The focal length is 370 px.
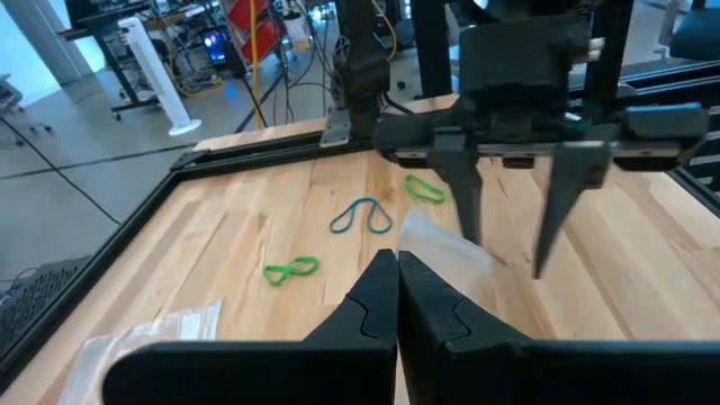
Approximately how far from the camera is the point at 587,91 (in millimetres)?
542

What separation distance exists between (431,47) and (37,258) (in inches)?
95.00

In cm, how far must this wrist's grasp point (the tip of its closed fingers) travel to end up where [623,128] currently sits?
17.5

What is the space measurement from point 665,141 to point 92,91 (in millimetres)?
6366

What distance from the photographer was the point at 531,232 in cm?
39.0

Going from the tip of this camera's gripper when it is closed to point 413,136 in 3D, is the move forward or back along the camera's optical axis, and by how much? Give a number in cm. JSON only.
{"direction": "forward", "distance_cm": 13.8}

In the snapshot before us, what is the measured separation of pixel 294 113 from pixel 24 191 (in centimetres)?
228.7

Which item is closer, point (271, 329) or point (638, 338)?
point (638, 338)

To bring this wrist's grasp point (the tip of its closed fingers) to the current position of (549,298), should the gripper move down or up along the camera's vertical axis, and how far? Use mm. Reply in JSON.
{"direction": "down", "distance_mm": 63}

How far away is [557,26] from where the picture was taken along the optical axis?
17.4 cm

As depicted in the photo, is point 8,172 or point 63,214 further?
point 8,172

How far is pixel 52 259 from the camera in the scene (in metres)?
1.987

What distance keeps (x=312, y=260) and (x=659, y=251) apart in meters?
0.349

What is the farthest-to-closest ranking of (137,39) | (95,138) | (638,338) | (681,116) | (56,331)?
1. (95,138)
2. (137,39)
3. (56,331)
4. (638,338)
5. (681,116)

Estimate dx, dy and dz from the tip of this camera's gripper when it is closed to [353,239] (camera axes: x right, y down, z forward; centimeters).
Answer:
(-2.1, 2.1, 33.5)

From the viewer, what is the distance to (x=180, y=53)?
14.428 feet

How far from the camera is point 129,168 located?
2.873 metres

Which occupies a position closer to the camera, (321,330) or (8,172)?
(321,330)

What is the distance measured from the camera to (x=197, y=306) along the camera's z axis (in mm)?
406

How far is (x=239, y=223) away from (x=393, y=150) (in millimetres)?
337

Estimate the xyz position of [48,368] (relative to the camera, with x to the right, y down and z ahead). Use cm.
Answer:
(-33.0, 17.0, 37.9)

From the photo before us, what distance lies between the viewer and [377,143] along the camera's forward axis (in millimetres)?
259

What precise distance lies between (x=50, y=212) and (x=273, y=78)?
2.301 m

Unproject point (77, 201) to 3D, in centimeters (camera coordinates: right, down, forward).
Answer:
(-202.7, -3.0, 255.4)

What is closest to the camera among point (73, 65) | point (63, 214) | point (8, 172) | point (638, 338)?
point (638, 338)

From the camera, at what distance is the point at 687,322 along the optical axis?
280 mm

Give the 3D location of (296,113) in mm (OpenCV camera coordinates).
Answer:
(-536, -749, 2934)
